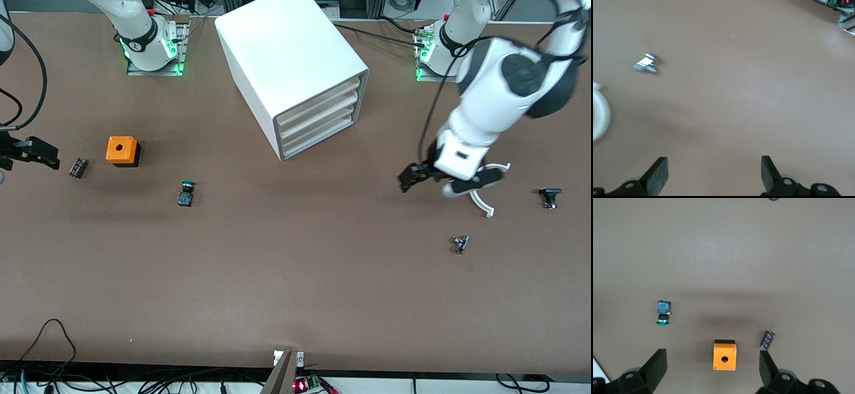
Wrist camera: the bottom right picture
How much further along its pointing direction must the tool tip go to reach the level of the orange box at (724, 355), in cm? Something like 31.9 cm.
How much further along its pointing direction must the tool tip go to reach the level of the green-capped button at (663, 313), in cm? Something like 34.5 cm.
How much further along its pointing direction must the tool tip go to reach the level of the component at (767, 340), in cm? Something like 35.7 cm.
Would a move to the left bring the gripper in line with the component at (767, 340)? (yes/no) No
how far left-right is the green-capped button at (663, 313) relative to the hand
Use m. It's 0.185 m to the left.
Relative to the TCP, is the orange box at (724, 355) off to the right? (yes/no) Yes
